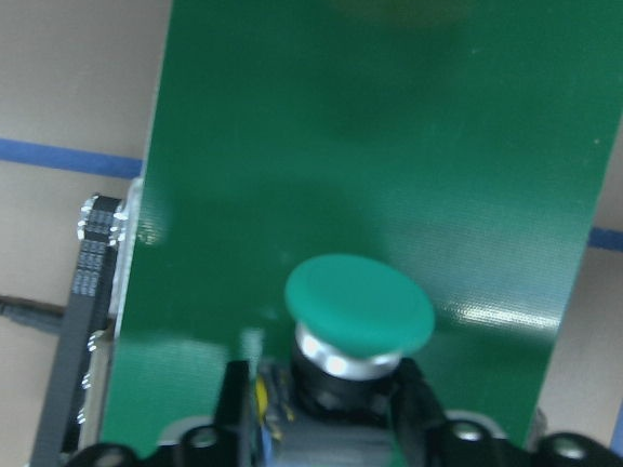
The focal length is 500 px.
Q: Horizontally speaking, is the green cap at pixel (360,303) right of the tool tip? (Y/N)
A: Y
